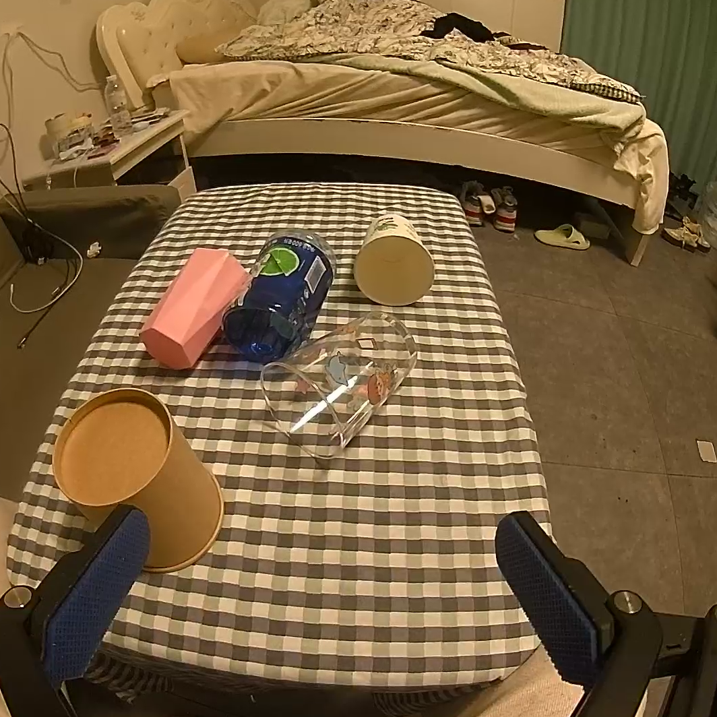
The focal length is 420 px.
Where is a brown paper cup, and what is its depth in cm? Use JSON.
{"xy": [137, 471], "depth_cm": 19.3}
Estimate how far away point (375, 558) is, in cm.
24.0
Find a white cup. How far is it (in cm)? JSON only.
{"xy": [393, 262], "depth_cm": 34.9}
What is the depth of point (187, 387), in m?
0.327
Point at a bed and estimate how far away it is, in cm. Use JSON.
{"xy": [393, 94], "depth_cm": 110.7}
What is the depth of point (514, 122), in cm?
107.2
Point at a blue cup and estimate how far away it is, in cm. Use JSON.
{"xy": [278, 306], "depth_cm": 29.5}
